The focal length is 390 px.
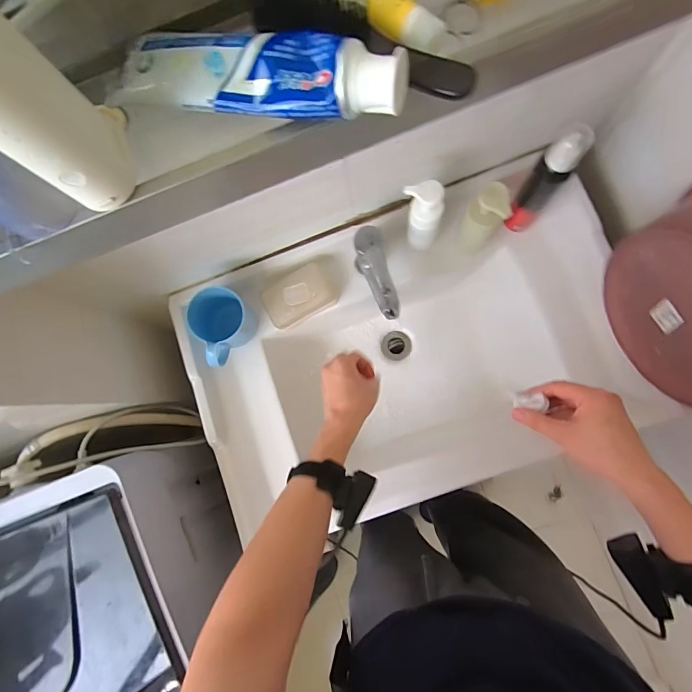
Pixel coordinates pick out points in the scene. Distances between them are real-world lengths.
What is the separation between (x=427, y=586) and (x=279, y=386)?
1.246 feet

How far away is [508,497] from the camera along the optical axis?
1.373 m

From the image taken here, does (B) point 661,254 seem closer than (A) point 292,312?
Yes

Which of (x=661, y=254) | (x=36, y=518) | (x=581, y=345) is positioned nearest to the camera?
(x=661, y=254)

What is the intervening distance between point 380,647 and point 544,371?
46.4 cm

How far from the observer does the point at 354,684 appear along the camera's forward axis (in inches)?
15.68

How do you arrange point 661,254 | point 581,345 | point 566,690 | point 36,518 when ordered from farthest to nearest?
point 581,345
point 36,518
point 661,254
point 566,690

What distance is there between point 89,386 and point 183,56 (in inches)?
19.60

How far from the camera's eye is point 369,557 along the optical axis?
69.2cm

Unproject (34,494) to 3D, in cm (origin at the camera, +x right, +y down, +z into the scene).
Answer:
(-42.2, 20.1, 52.5)

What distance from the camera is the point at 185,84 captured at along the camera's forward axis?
242 mm

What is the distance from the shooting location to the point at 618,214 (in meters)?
0.642

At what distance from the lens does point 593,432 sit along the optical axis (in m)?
0.400

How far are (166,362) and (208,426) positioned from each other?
153 millimetres

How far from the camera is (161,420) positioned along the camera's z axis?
2.242 ft

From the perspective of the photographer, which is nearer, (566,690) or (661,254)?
(566,690)

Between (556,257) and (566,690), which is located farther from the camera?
(556,257)

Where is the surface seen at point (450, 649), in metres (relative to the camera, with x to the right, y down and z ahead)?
(0.107, 0.312, 0.397)

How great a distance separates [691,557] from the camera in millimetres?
338

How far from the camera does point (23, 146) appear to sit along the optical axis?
188 millimetres

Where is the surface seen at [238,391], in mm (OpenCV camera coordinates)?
(-186, 78, 668)

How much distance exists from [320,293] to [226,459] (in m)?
0.316

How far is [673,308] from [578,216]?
8.17 inches
